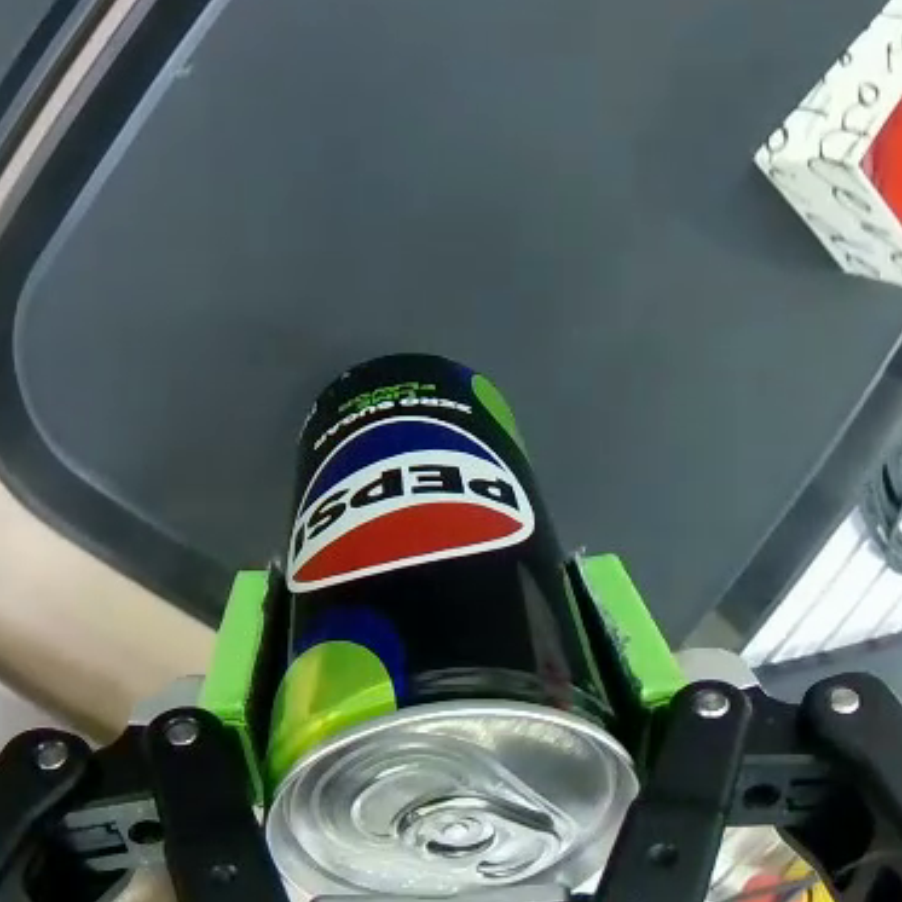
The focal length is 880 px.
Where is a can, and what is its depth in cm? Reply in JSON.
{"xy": [443, 758], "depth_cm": 9.8}
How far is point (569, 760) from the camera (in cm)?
9.9
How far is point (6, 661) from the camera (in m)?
0.256
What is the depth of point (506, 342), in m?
0.251
